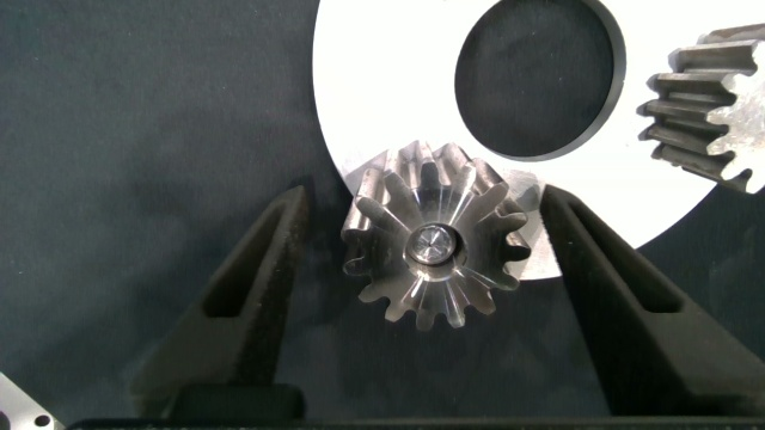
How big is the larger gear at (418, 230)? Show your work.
Physical size ≈ 4.7 cm
Opposite edges: (351, 205), (510, 266)
Apparent size = √((510 - 351)² + (266 - 205)²) = 170 px
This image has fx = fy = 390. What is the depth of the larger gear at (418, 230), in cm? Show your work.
Distance = focal length · physical size / apparent size = 390 · 4.7 / 170 = 10.8 cm
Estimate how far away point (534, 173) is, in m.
0.126
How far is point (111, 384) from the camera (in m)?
0.179
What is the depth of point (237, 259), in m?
0.091
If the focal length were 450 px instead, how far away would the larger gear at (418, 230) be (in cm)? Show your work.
Distance = focal length · physical size / apparent size = 450 · 4.7 / 170 = 12.4 cm
